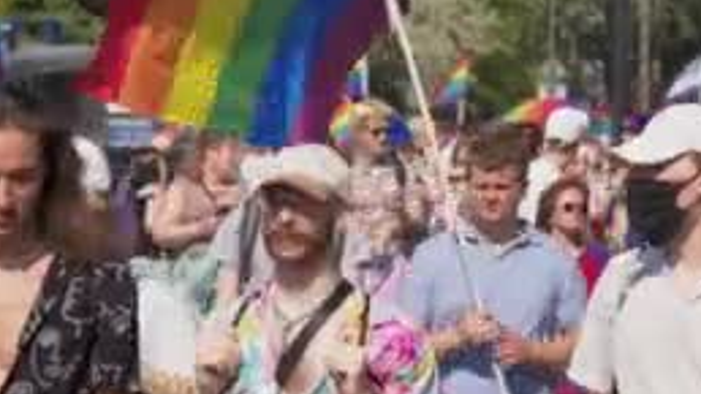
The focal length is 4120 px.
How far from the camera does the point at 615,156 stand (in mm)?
8355

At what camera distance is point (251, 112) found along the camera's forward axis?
10.0 meters

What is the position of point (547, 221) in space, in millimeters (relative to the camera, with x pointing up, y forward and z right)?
(-92, 15499, 741)

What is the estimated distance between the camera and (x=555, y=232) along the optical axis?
50.3 ft

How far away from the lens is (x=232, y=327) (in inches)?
314

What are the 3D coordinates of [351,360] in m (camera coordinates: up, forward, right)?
(-0.31, 7.79, 0.00)

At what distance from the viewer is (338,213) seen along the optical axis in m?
7.95

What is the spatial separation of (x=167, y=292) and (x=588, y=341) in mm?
854

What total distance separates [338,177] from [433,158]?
5.00ft

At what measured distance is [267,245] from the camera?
8.00 metres

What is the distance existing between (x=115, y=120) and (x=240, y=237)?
61.7ft

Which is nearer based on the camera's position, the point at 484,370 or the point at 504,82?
the point at 484,370

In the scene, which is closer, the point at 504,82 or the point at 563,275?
the point at 563,275

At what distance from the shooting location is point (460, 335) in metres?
10.9

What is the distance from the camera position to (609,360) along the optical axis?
8067 millimetres

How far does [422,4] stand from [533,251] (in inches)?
2087

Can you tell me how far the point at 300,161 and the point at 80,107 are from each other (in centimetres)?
78

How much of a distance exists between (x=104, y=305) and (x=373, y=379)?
96cm

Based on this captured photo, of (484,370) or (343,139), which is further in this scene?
(343,139)

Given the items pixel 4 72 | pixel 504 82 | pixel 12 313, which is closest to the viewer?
pixel 12 313

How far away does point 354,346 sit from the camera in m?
7.86

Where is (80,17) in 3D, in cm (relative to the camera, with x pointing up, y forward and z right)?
(194, 4477, -293)

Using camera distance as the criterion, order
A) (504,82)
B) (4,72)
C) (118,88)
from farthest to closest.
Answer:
(504,82) > (4,72) > (118,88)
